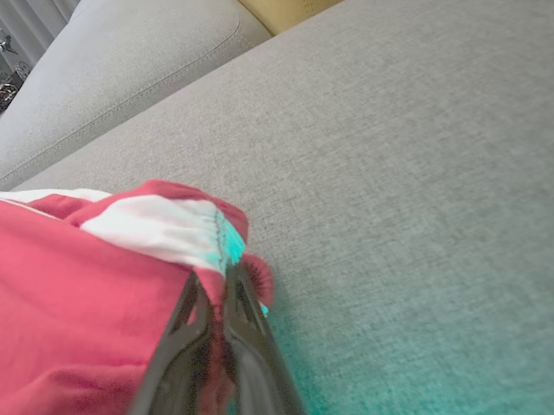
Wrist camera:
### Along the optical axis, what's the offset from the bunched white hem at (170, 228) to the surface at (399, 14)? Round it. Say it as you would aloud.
Fourteen centimetres.

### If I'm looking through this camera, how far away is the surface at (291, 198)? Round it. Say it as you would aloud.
Fifteen centimetres.

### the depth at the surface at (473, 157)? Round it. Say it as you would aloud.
Fourteen centimetres.

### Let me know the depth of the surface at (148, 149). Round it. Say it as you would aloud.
Twenty-three centimetres.

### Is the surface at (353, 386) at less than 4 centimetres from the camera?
No.

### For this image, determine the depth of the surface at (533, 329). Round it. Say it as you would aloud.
Ten centimetres.

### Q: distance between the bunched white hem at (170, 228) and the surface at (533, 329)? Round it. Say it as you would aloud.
Ten centimetres.

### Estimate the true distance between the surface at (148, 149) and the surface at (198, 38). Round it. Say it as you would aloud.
Thirty-four centimetres.

